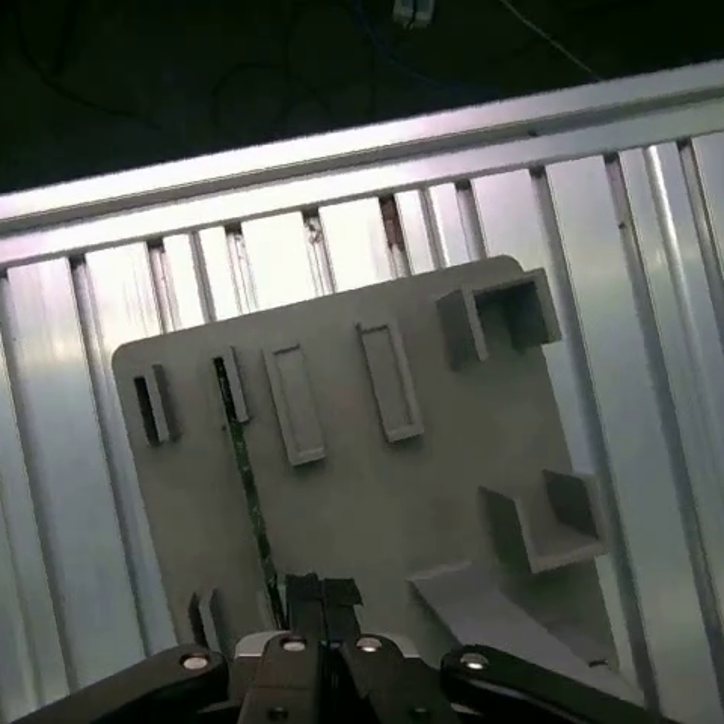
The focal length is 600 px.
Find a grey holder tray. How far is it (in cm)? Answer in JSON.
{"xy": [394, 400], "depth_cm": 28.3}
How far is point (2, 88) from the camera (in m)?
1.126
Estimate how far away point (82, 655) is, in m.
0.292
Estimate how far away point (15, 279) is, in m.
0.299
